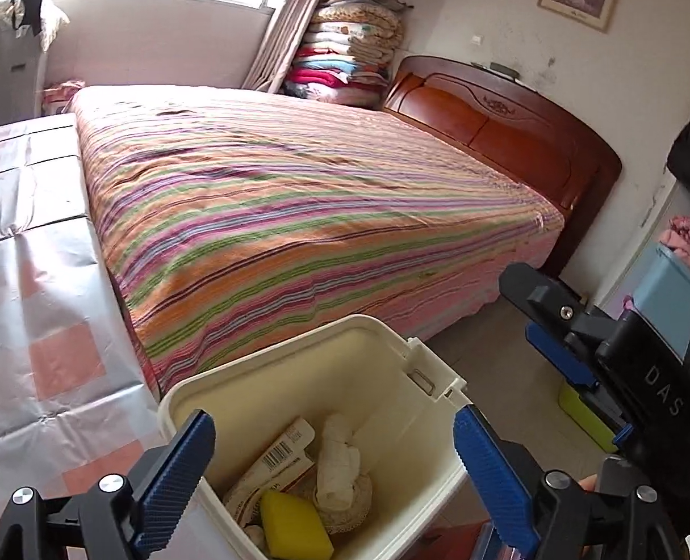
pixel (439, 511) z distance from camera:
0.2 m
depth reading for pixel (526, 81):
1.7 m
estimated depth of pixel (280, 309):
0.4 m
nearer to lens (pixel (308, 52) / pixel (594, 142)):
pixel (594, 142)
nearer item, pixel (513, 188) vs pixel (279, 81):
pixel (513, 188)
